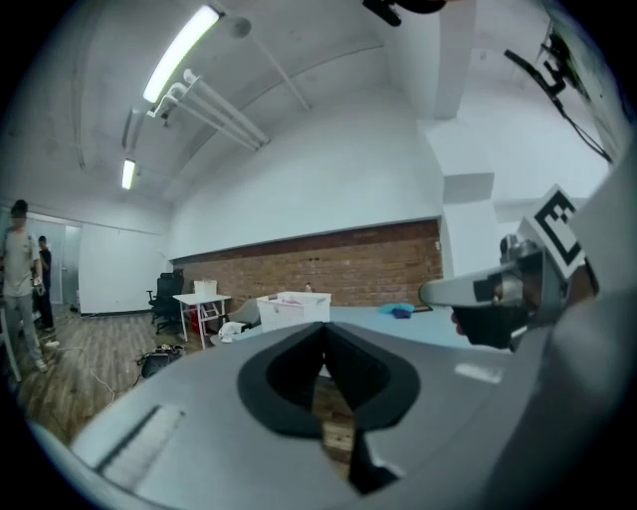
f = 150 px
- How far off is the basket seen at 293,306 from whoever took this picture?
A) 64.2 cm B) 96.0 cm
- A
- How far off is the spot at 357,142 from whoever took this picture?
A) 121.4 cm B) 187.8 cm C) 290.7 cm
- A
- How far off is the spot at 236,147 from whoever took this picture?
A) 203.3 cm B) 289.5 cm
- A
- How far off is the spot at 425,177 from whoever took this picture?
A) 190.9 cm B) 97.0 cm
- B
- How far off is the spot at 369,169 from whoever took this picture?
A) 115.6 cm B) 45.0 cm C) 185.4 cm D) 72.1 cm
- A
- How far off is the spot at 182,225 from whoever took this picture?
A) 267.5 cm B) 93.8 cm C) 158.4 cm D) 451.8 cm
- A
